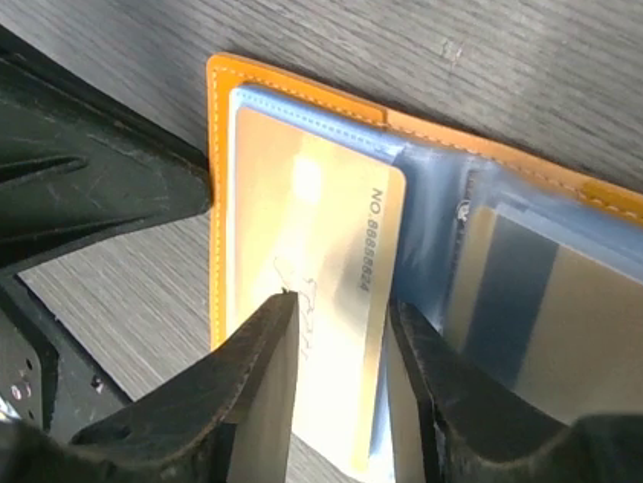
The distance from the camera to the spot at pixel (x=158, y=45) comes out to 19.2cm.
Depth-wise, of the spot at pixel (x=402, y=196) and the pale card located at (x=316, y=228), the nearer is the spot at pixel (x=402, y=196).
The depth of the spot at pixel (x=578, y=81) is 11.4cm.
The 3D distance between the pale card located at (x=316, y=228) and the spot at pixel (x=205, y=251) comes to 6.6cm.
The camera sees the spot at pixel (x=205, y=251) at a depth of 21.0cm.
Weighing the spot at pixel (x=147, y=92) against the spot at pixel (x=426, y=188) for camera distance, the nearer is the spot at pixel (x=426, y=188).
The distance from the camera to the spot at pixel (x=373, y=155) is 13.8cm.
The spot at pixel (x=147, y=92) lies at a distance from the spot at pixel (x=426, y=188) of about 10.8cm.
